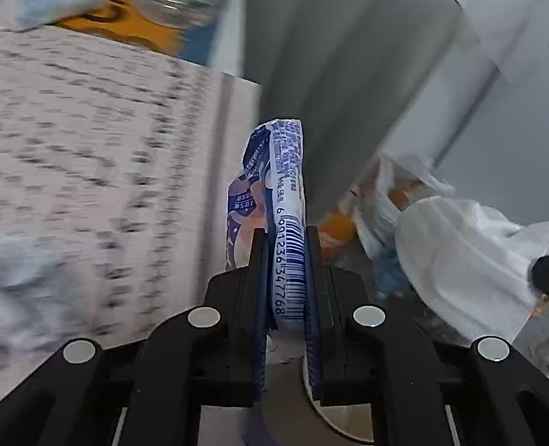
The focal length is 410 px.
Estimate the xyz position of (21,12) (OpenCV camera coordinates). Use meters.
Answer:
(-0.275, -0.208, 0.326)

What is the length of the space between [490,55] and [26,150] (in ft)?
3.412

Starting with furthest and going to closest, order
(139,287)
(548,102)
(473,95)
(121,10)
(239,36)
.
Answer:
(473,95) → (548,102) → (239,36) → (121,10) → (139,287)

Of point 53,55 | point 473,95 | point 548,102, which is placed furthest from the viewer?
point 473,95

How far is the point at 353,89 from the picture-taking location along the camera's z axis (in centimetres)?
66.9

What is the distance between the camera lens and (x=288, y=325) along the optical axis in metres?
0.105

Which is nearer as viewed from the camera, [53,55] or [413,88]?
[53,55]

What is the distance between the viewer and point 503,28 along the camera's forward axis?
82.5 centimetres

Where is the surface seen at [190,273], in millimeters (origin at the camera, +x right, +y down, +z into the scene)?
(-54, 34, 261)

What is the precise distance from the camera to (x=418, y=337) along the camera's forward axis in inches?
3.03

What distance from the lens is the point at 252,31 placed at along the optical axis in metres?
0.790

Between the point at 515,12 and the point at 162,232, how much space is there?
3.313 ft

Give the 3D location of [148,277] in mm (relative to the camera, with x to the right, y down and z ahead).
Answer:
(-79, 37, 247)

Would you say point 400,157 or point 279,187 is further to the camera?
point 400,157

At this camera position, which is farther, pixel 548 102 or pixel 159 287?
pixel 548 102

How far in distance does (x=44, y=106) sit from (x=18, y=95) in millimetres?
30

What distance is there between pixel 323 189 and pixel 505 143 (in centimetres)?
57.6

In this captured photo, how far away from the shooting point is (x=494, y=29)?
2.719 ft

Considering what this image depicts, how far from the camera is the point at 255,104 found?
0.419 meters

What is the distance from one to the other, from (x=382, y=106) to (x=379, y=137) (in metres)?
0.048

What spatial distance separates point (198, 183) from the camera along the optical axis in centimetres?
31.5

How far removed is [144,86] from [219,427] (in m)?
0.310

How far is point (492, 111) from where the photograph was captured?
0.961m
